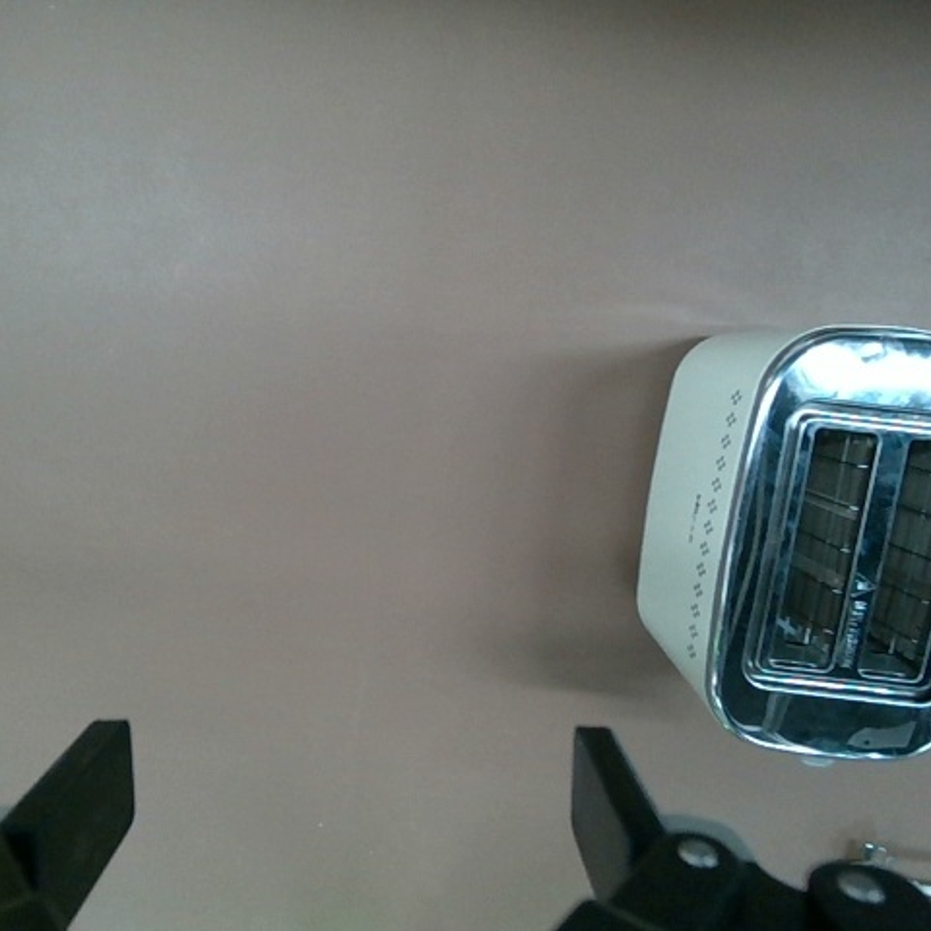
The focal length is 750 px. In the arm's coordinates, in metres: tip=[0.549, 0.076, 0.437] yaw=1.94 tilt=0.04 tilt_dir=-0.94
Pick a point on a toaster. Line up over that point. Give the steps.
Toaster: at (836, 485)
Spot straight below the gripper: (412, 473)
Error right in the picture ≈ 0.254 m
Error up in the picture ≈ 0.012 m
Picture right, in the arm's axes = (cos(yaw), sin(yaw)) = (cos(1.94), sin(1.94)) = (-0.361, 0.933)
Picture up, in the arm's axes = (-sin(yaw), cos(yaw)) = (-0.933, -0.361)
Move = error right * picture right + error up * picture up = 0.254 * (-0.361, 0.933) + 0.012 * (-0.933, -0.361) = (-0.103, 0.233) m
Target = tip + move = (0.549, 0.076) + (-0.103, 0.233) = (0.446, 0.309) m
Length of the move = sqrt((-0.103)^2 + 0.233^2) = 0.255 m
Lined up before the move (within 0.02 m)? 0.255 >= 0.02, so no
